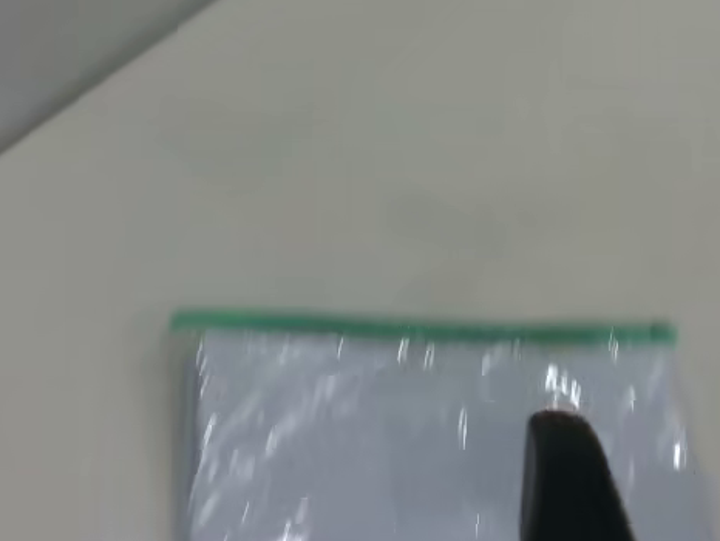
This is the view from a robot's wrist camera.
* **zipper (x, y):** 421,333
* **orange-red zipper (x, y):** Orange-red zipper not visible
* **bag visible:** Yes
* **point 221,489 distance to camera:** 48.3 cm
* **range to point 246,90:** 59.4 cm
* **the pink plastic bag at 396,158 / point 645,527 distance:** Not visible
